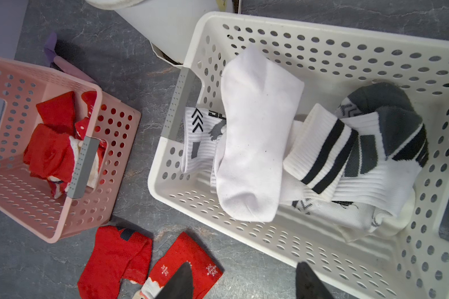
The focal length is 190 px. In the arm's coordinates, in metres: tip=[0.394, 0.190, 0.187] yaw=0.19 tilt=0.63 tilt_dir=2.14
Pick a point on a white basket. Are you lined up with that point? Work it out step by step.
White basket: pixel (411, 274)
Spot straight below the gripper: (275, 223)
Error right in the image: about 0.129 m
Error up in the image: about -0.034 m
Image right, in the arm's axes = (cos(yaw), sin(yaw)) = (cos(0.19), sin(0.19)) = (0.982, 0.189)
Image up, in the arm's axes = (-sin(yaw), cos(yaw)) = (-0.189, 0.982)
Move = error right * image right + error up * image up = 0.129 * (0.982, 0.189) + (-0.034) * (-0.189, 0.982) = (0.133, -0.009) m
New position = tip + move = (0.394, 0.190) + (0.133, -0.009) = (0.527, 0.181) m
Distance to move = sqrt(0.133^2 + (-0.009)^2) = 0.133 m
Lined up (within 0.02 m)? 0.133 >= 0.02, so no
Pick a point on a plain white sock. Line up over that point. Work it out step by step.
Plain white sock: pixel (261, 89)
Spot straight below the gripper: (275, 223)
Error right in the image: about -0.007 m
Error up in the image: about 0.139 m
Image right, in the arm's axes = (cos(yaw), sin(yaw)) = (cos(0.19), sin(0.19)) = (0.982, 0.189)
Image up, in the arm's axes = (-sin(yaw), cos(yaw)) = (-0.189, 0.982)
Move = error right * image right + error up * image up = -0.007 * (0.982, 0.189) + 0.139 * (-0.189, 0.982) = (-0.033, 0.135) m
New position = tip + move = (0.394, 0.190) + (-0.033, 0.135) = (0.361, 0.325) m
Distance to move = sqrt((-0.033)^2 + 0.135^2) = 0.139 m
Lined up before moving (within 0.02 m)? 0.139 >= 0.02, so no
